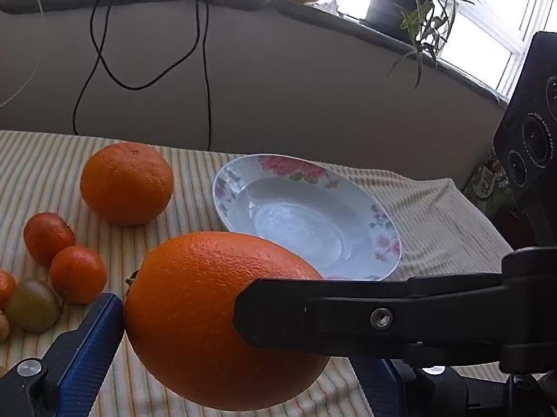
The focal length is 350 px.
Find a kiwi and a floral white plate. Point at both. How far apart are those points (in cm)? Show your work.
Kiwi: at (32, 307), depth ≈ 16.6 cm
Floral white plate: at (295, 203), depth ≈ 33.4 cm
Difference across the image ≈ 18.4 cm
Depth difference = 33.4 - 16.6 = 16.8 cm
Total distance = √(difference across the image² + depth difference²) = √(18.4² + 16.8²) = 24.9 cm
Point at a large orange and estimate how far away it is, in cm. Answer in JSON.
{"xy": [179, 304], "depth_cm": 9.0}
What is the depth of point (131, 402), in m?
0.15
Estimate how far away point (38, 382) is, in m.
0.07
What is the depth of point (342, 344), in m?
0.07
